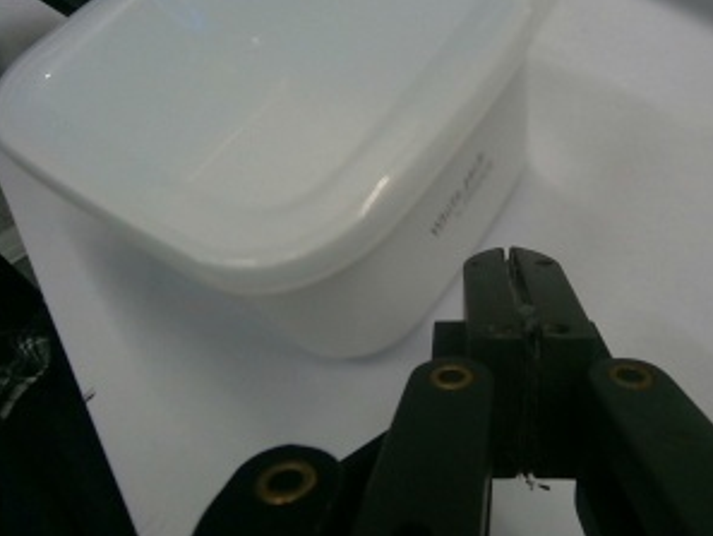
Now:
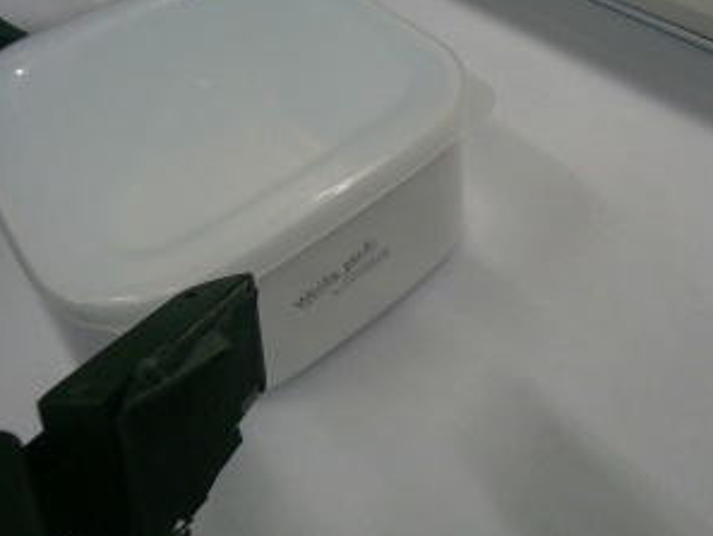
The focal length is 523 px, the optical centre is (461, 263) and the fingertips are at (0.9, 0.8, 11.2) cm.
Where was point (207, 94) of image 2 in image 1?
[264, 51]
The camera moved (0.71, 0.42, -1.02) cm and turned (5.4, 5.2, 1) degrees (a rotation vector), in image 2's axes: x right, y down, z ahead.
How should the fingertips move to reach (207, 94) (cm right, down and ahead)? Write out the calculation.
Same point in image 1: (264, 51)
Lens distortion: small
Corrected for the turn = (264, 51) rotated by (-5.4, -5.2, -1) degrees = (212, 103)
Disparity in y = 103 − 94 = 9 px, too small to triangulate
Depth ≈ 13.9 cm
Right of the camera = (x − centre x) × depth / focal length = (207 − 461) × 13.9 / 523 = -6.8 cm
Down from the camera = (y − centre y) × depth / focal length = (94 − 263) × 13.9 / 523 = -4.5 cm
Offset = (right, down, depth) − fingertips = (-6.8, -4.5, 13.9) − (0.9, 0.8, 11.2) = (-7.7, -5.3, 2.7) cm
Between the fingers? no
